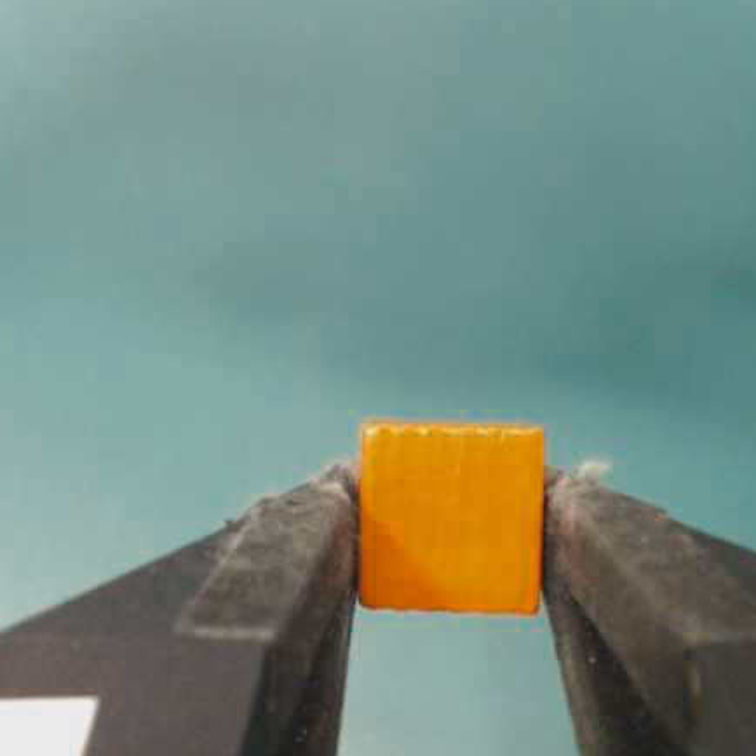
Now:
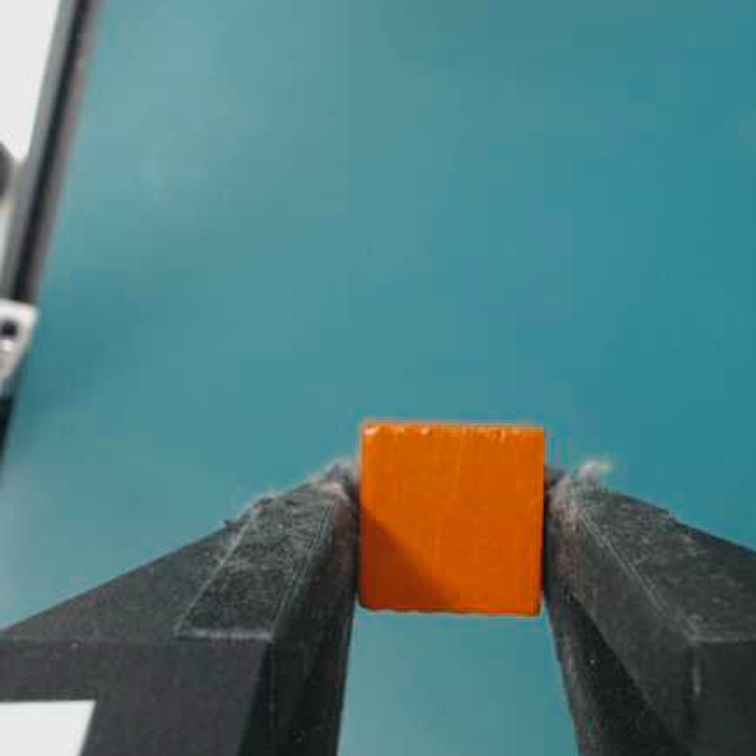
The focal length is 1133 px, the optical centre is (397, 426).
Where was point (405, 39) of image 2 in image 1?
out of view
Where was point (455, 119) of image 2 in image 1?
out of view
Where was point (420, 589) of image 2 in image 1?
moved
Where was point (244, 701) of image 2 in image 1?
on the gripper
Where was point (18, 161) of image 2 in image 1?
out of view
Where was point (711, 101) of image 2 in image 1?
out of view
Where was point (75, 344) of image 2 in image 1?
out of view
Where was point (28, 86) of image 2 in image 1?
out of view
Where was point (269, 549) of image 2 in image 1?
on the gripper
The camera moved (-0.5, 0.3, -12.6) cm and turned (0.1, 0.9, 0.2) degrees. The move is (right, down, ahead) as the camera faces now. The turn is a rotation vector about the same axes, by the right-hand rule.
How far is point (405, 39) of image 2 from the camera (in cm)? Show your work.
Match in image 1: out of view, so can't triangulate
Depth by eye ≈ 32.8 cm
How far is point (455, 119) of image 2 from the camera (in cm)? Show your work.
Match in image 1: out of view, so can't triangulate
Depth by eye ≈ 32.9 cm
